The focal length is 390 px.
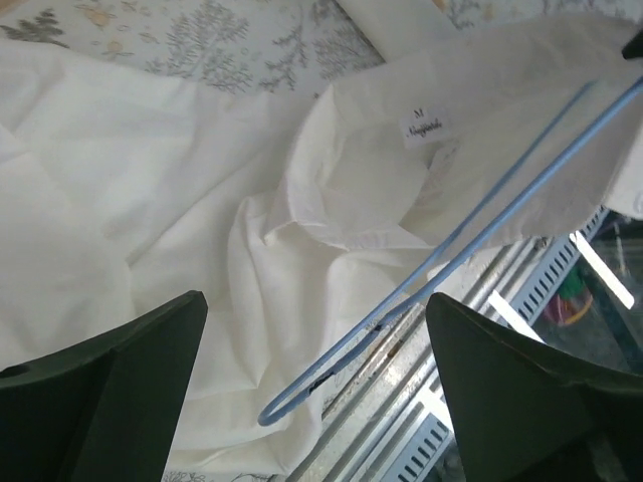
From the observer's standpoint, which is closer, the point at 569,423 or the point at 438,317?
the point at 569,423

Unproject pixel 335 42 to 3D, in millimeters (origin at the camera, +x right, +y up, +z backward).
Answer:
(11, 201, -382)

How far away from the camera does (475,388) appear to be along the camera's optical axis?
0.10 metres

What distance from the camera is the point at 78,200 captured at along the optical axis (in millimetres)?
301

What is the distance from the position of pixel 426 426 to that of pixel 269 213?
27.7 cm

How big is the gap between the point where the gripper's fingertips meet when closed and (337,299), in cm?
13.0

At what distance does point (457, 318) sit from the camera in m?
0.11

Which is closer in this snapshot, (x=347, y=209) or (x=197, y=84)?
(x=347, y=209)

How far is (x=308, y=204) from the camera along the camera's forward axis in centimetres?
27.3

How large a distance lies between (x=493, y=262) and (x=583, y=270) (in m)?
0.13

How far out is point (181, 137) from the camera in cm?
33.5

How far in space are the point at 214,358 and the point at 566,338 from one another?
1.350ft

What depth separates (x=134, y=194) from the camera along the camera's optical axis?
0.32 m

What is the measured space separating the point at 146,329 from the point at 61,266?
0.21 m

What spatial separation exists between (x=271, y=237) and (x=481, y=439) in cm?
20.6

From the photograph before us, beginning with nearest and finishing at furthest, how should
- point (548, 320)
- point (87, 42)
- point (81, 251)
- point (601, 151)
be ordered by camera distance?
1. point (601, 151)
2. point (81, 251)
3. point (87, 42)
4. point (548, 320)

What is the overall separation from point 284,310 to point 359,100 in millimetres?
168

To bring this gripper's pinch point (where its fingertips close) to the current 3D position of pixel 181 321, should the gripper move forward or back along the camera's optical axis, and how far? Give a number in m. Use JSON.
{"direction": "back", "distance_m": 0.028}

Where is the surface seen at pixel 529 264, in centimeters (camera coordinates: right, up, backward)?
(23.6, -2.1, -44.6)

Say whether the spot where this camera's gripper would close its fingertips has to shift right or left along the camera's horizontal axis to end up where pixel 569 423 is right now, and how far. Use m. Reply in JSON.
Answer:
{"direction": "right", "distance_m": 0.043}

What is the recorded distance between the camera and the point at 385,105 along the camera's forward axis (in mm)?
296

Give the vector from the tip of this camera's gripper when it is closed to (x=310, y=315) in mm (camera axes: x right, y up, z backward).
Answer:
(-5, -29, -122)

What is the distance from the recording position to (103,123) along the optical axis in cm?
31.5

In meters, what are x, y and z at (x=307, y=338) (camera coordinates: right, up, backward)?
(-0.011, -0.062, -0.263)

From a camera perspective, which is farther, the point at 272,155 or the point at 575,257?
the point at 575,257

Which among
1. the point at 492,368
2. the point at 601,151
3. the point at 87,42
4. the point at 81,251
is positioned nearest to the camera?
the point at 492,368

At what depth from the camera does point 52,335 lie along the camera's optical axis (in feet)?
0.81
